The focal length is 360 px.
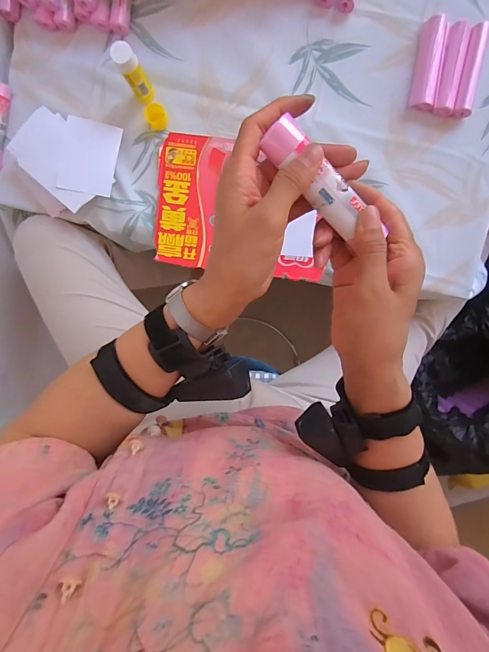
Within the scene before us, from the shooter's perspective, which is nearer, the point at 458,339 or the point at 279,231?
the point at 279,231

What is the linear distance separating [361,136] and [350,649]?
61.0cm

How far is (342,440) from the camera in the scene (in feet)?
1.009

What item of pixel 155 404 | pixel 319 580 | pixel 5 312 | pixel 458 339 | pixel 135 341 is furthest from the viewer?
pixel 458 339

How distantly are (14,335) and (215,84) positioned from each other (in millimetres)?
588

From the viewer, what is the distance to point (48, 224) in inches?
22.50

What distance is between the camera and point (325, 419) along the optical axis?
0.301 m

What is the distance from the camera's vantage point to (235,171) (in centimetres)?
25.3

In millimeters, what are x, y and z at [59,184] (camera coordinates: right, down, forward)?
(-278, -213, 543)

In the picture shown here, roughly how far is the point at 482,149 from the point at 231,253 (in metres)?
0.537

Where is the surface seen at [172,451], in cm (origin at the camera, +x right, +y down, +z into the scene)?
(-5.7, 9.9, 28.8)

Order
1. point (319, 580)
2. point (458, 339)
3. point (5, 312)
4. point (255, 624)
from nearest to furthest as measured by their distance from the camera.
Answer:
point (255, 624), point (319, 580), point (5, 312), point (458, 339)

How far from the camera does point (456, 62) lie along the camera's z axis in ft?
1.717

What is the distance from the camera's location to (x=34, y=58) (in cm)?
54.3

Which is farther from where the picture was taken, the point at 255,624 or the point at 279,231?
the point at 279,231

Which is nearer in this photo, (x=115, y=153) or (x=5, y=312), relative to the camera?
(x=115, y=153)

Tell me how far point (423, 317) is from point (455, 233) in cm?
16.3

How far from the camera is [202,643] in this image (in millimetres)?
167

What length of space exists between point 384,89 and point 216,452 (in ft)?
1.903

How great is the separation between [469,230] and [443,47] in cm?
26.7

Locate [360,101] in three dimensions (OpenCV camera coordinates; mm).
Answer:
(179, -349, 555)

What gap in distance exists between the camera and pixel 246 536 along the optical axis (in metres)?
0.230

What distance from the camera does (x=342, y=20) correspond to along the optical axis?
537 mm
